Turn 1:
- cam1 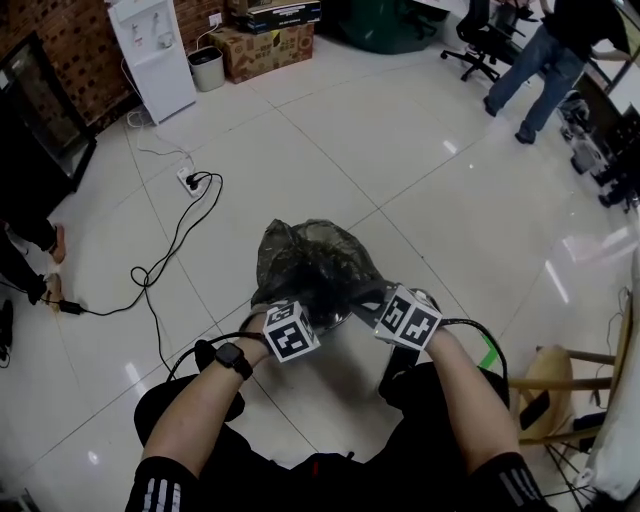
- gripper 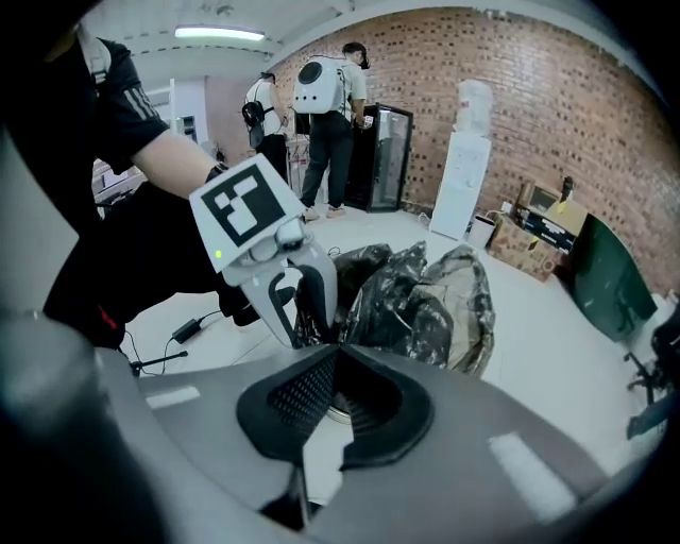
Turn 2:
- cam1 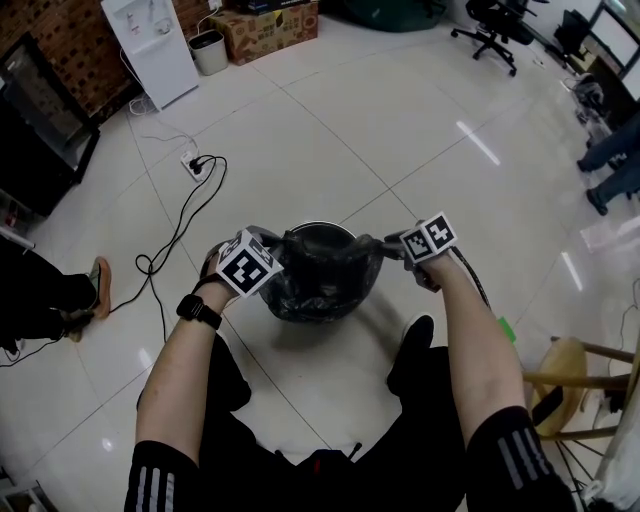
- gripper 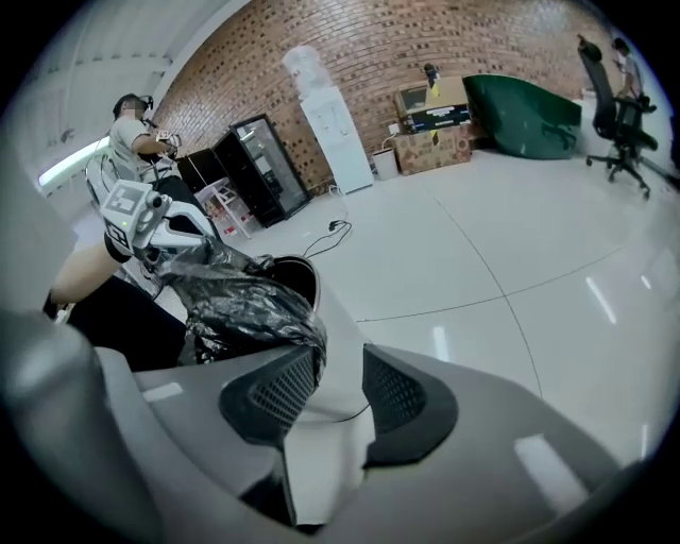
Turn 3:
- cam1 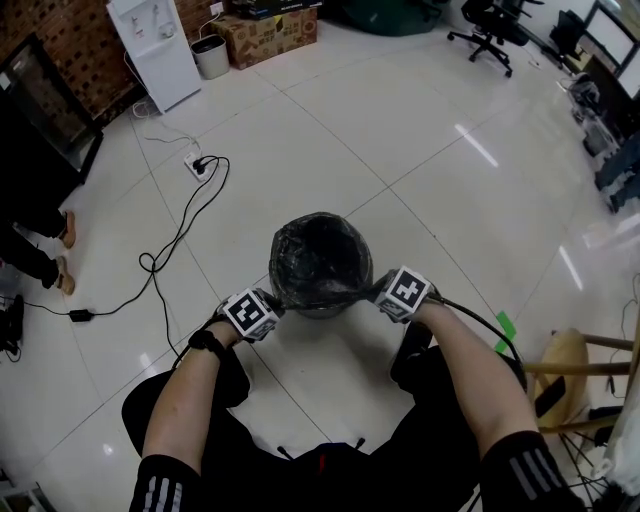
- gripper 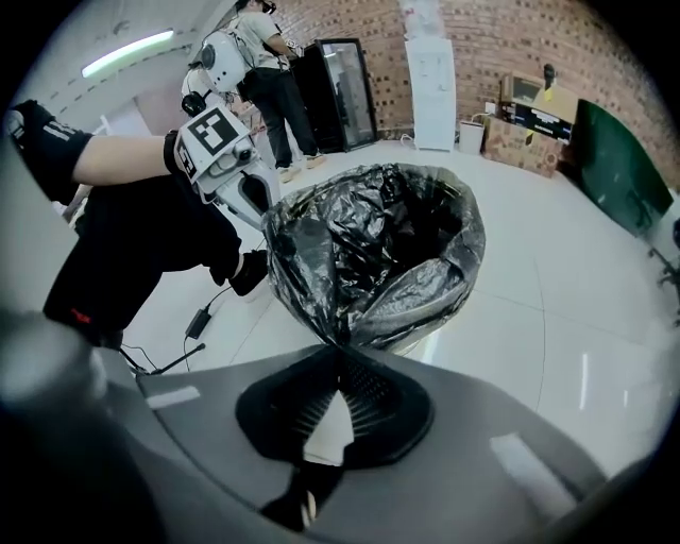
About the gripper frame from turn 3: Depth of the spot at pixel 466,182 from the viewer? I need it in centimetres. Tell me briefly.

Maybe 67.9 cm.

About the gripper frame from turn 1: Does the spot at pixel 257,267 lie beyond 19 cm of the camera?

Nope.

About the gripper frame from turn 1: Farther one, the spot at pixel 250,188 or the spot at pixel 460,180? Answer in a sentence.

I'd go with the spot at pixel 460,180.

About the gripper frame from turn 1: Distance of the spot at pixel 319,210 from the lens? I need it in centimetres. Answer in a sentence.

The spot at pixel 319,210 sits about 163.4 cm away.

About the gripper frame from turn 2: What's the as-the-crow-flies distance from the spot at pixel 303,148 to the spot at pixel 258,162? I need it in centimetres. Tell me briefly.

Somewhere around 49.7 cm.

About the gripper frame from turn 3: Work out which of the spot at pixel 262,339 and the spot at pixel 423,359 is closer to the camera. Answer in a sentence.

That's the spot at pixel 423,359.

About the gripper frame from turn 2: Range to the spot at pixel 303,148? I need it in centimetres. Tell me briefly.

145.4 cm.

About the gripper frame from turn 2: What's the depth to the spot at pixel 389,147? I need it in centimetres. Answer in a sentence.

That's 135.9 cm.

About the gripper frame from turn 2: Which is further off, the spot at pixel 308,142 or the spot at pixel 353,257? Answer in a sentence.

That's the spot at pixel 308,142.

